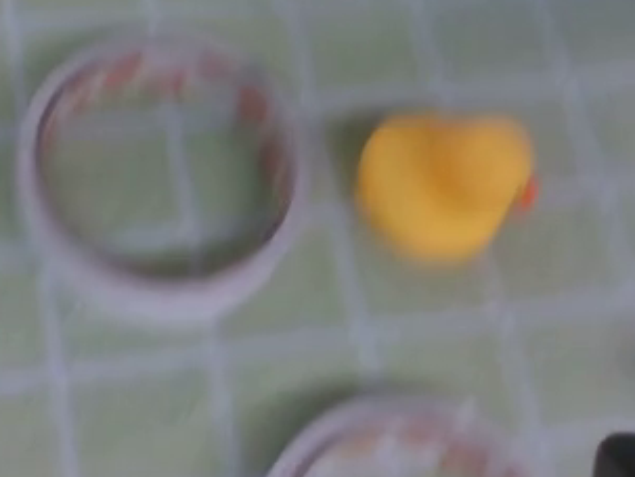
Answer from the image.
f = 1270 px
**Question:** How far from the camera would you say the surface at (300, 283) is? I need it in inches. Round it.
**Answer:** 17

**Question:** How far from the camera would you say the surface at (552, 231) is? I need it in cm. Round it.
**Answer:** 47

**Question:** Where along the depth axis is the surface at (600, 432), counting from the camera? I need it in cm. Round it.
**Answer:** 44

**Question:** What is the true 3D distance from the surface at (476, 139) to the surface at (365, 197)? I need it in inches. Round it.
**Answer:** 2

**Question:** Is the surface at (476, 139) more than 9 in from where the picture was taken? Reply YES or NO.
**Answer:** YES

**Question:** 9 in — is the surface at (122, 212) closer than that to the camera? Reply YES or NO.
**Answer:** NO

